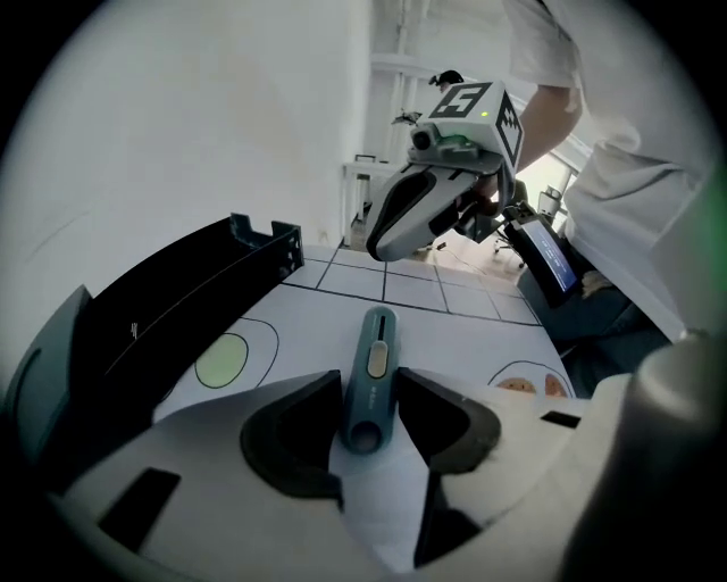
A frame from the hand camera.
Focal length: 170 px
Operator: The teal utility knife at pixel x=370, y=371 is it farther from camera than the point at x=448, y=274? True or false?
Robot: false
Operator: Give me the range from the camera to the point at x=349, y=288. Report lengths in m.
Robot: 0.173 m
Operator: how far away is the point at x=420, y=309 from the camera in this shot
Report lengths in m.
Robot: 0.162 m
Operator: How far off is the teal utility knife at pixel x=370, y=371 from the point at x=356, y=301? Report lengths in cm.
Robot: 7.3 cm
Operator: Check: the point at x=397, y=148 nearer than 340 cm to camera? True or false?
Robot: true
